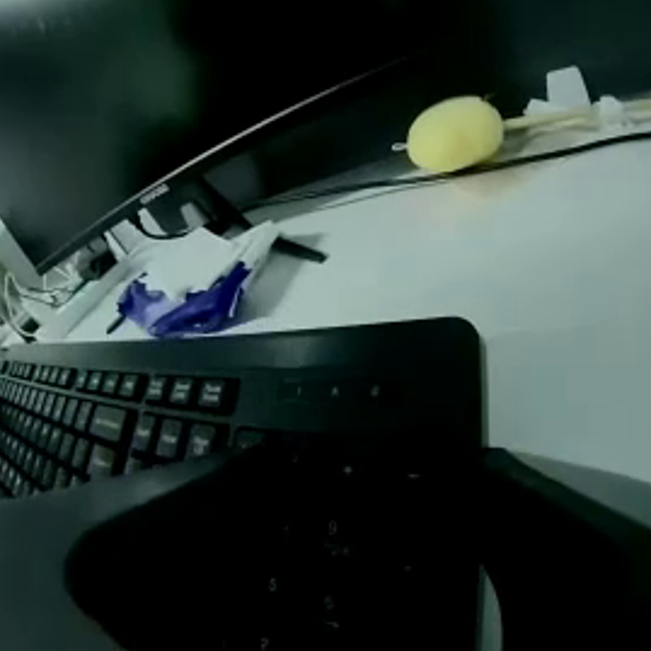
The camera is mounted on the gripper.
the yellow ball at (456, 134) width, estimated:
8.2 centimeters
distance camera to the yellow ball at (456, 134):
29.9 centimeters
